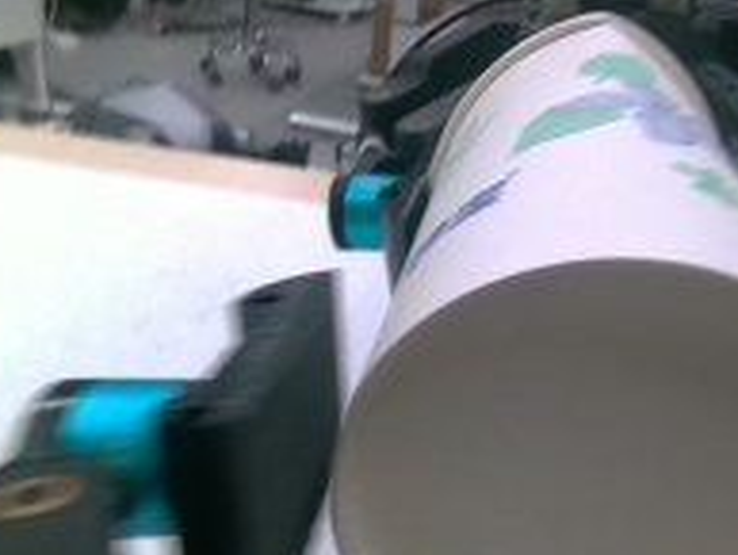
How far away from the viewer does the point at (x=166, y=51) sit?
145 inches
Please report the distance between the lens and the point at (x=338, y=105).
125 inches
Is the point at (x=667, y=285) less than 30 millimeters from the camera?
no
